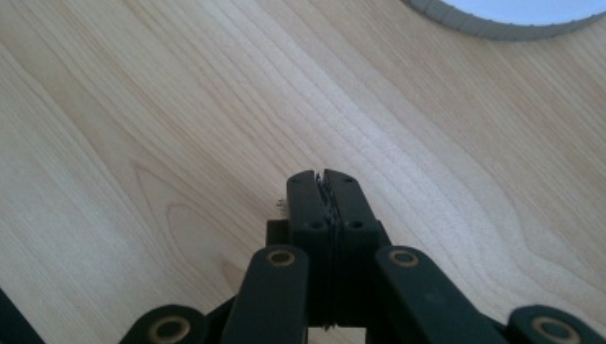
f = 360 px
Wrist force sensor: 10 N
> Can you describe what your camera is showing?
My closed black gripper is over a light wood-grain surface, with part of a round, pale-topped object with a grey rim at the top right.
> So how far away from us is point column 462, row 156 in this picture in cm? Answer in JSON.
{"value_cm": 19}
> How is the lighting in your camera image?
The light is fairly soft, with a pale sheen on part of the surface.
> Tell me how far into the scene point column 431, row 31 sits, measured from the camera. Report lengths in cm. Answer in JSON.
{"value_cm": 20}
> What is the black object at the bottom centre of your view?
Your gripper, with its jaws closed
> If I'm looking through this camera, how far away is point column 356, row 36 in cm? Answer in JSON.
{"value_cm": 20}
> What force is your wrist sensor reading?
My wrist force sensor reads 10 N.
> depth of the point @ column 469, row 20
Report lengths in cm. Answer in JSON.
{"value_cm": 19}
